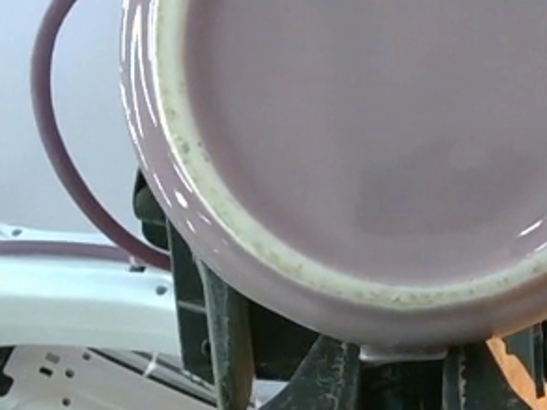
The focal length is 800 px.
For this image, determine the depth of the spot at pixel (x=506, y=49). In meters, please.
0.107 meters
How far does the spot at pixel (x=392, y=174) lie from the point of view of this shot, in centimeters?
11.1 centimeters
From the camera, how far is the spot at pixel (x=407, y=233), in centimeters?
11.1 centimeters
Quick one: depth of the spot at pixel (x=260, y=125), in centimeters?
11.3 centimeters
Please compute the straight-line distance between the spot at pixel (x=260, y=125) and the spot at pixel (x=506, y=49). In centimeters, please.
3.6 centimeters
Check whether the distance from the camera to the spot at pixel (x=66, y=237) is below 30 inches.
yes
